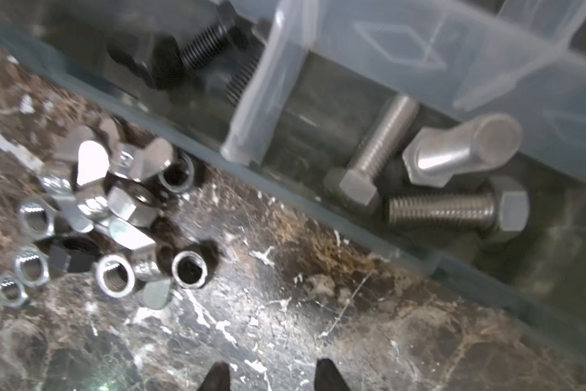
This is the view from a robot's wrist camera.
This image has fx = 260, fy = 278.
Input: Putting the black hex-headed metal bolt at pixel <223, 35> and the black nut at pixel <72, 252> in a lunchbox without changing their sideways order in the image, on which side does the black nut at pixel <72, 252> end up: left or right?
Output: left
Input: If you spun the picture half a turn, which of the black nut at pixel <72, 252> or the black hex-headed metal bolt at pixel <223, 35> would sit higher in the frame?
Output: the black nut
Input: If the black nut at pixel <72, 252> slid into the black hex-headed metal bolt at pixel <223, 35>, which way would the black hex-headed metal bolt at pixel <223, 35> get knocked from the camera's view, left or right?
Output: right
